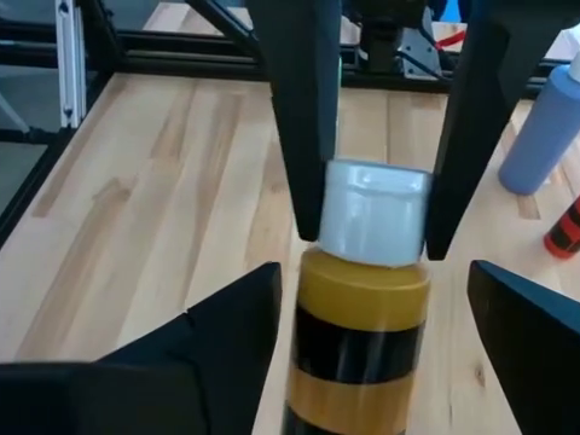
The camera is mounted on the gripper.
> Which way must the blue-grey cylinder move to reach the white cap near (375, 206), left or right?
Left.
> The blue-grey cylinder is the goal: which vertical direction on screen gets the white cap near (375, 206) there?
Up.
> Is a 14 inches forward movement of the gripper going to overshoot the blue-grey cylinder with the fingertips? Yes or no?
Yes.
